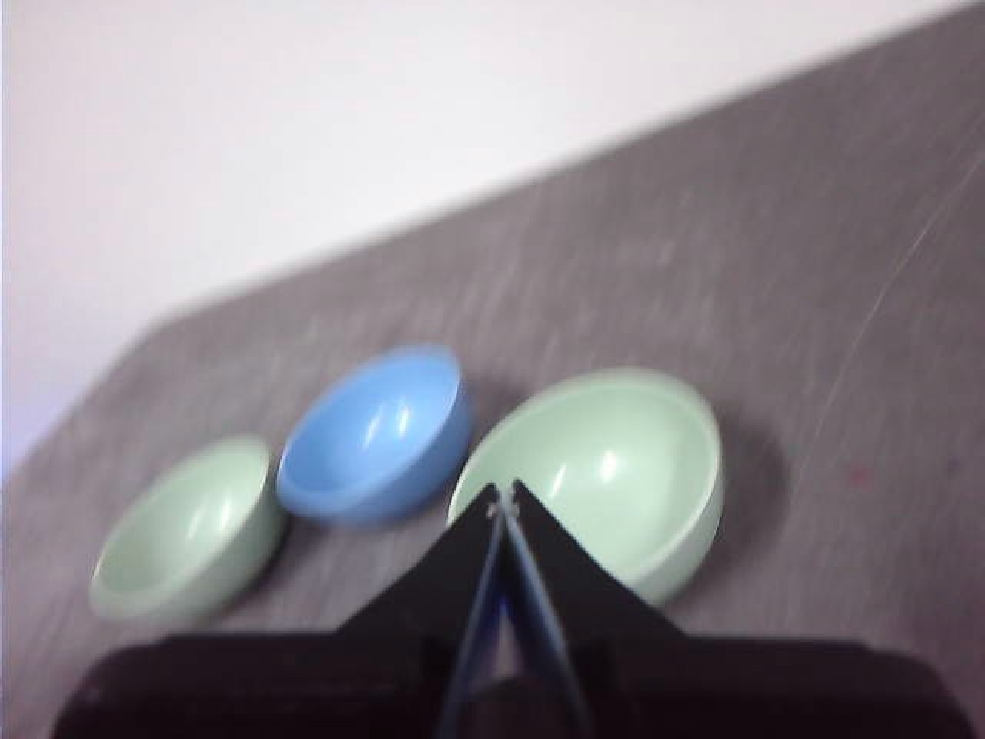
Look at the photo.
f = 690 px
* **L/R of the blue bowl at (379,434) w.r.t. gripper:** left
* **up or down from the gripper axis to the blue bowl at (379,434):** down
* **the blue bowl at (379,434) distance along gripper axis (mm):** 342
